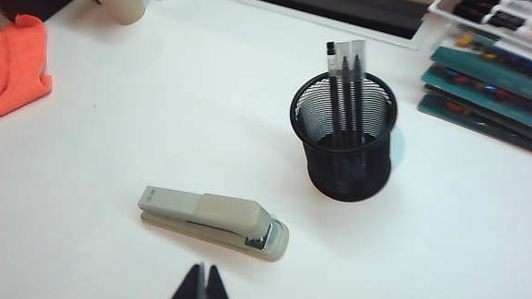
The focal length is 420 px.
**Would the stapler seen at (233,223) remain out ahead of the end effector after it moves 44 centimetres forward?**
No.

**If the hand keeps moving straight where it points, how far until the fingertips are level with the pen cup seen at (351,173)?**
23.6 centimetres more.

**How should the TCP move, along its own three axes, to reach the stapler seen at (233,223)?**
Go 0.4 centimetres left, 19.6 centimetres down and 20.2 centimetres forward.

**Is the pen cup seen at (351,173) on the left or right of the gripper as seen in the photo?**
I'm going with right.

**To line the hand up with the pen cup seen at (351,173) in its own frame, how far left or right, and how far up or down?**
To line the gripper up with the pen cup seen at (351,173) in its own frame, it should move 10.3 centimetres right and 16.6 centimetres down.

